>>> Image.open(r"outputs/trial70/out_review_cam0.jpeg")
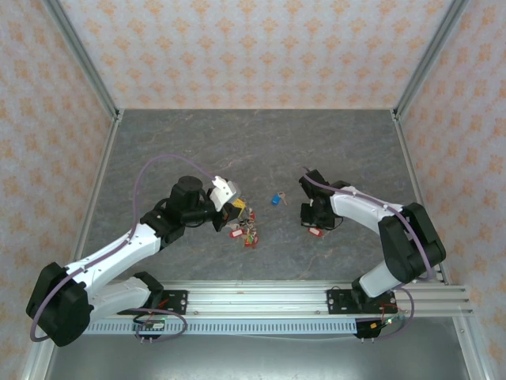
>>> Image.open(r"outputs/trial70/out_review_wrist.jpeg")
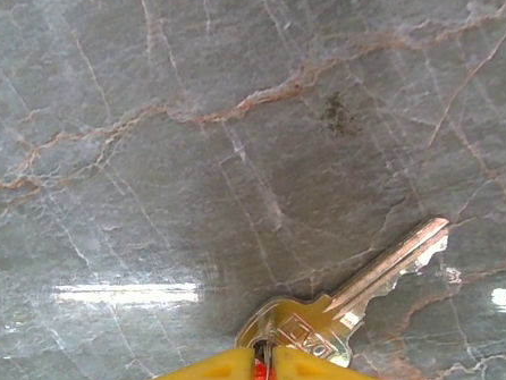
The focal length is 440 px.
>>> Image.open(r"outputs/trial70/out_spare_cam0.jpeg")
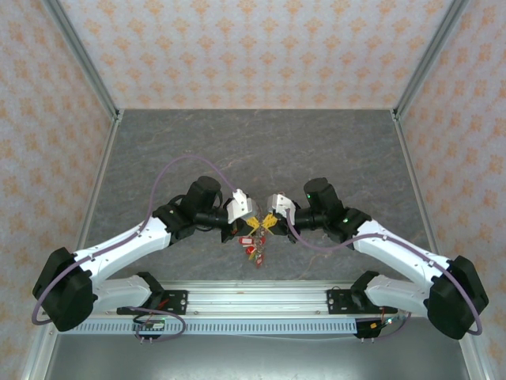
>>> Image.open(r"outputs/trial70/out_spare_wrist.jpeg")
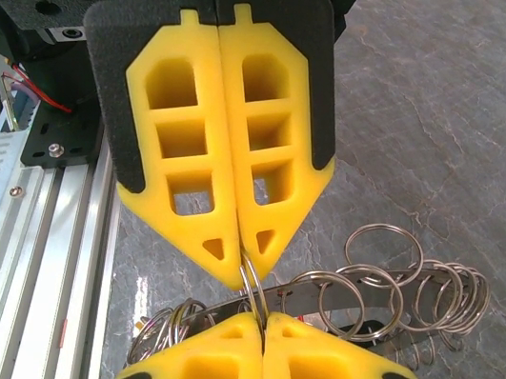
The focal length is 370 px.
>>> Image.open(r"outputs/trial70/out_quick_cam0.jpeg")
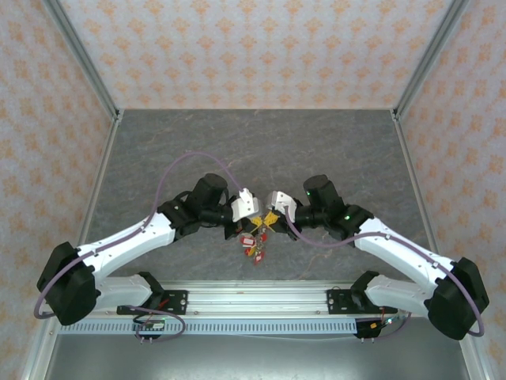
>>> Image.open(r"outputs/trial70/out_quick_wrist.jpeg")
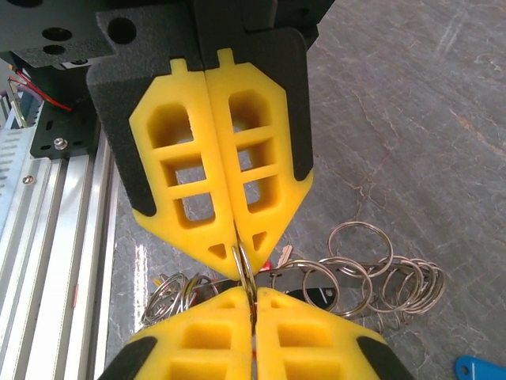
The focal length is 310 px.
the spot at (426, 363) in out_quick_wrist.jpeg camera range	22.5cm
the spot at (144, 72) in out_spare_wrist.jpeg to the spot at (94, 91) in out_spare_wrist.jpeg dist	34.1cm
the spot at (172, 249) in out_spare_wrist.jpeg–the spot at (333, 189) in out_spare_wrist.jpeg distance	14.1cm
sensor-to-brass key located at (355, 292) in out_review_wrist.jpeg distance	9.4cm
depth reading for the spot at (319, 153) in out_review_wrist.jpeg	8.7cm
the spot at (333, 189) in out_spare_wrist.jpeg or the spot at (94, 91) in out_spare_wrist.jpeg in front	the spot at (333, 189) in out_spare_wrist.jpeg
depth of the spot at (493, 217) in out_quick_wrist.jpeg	28.7cm
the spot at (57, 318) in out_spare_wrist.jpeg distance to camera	26.8cm
